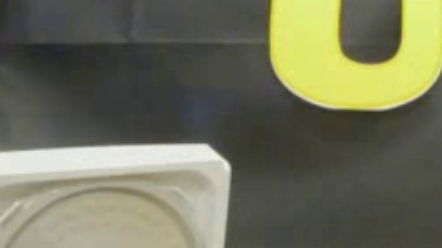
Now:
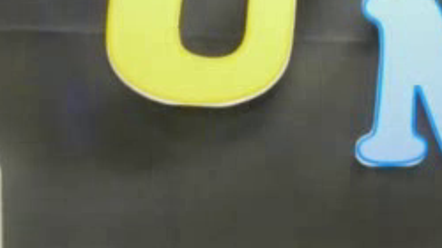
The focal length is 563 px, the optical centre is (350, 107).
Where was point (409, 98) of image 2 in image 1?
out of view
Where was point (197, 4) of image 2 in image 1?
[354, 14]
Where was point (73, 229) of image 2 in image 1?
[242, 228]
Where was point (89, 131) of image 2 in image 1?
[245, 136]
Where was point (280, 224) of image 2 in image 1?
[439, 218]
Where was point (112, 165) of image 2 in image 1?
[279, 167]
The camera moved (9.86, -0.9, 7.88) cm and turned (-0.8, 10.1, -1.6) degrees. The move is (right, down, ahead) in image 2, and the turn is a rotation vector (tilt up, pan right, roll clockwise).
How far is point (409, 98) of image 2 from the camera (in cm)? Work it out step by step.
Same point in image 1: out of view, so can't triangulate
Depth ≈ 99.0 cm
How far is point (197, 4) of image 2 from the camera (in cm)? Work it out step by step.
Same point in image 1: (354, 14)
Lens distortion: too large to triangulate
Depth ≈ 93.9 cm
